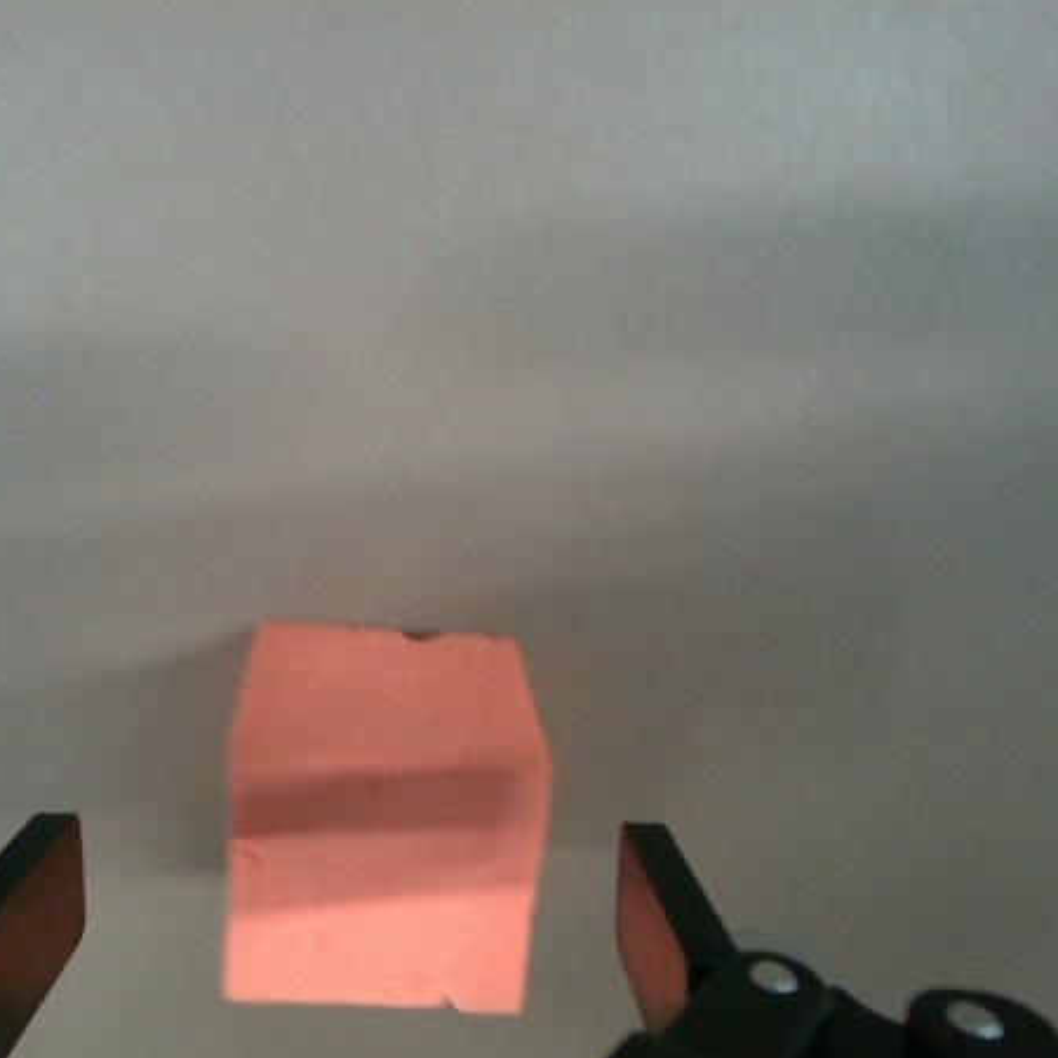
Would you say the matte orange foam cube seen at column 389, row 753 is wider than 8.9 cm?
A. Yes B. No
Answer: B. No
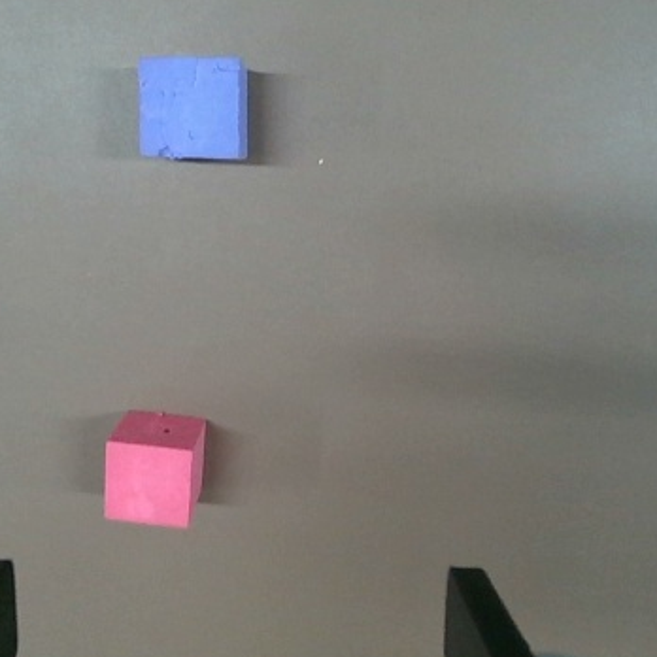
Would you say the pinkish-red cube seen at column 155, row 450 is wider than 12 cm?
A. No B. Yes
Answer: A. No
